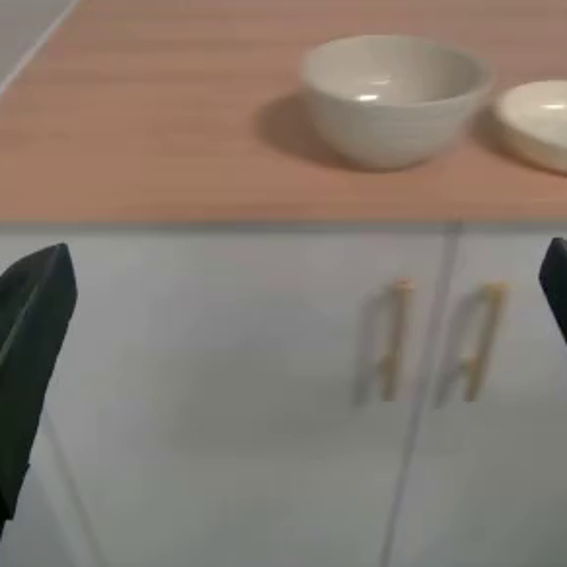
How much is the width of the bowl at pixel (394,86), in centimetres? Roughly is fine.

It measures about 12 centimetres.

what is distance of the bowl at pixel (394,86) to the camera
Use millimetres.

549 millimetres or so.

